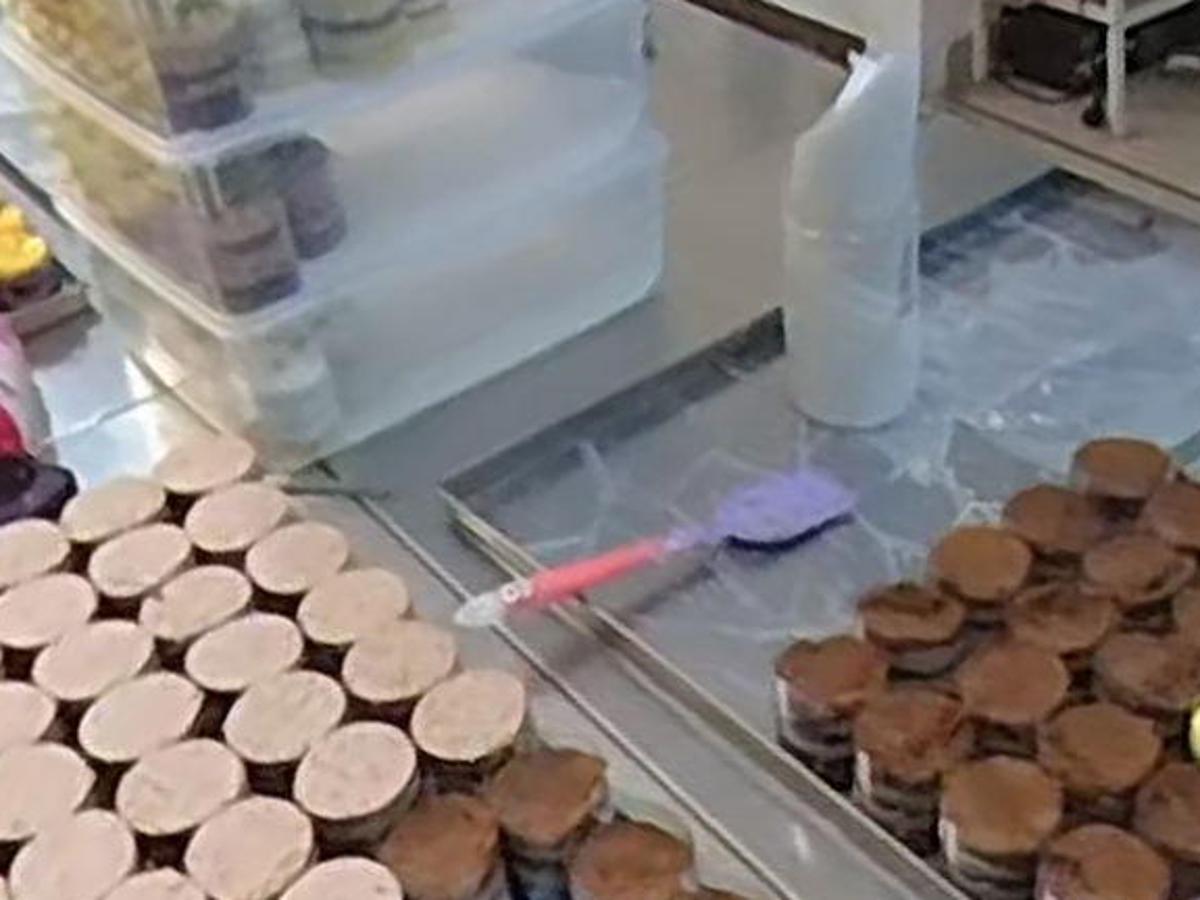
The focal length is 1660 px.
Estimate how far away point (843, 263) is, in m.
1.038
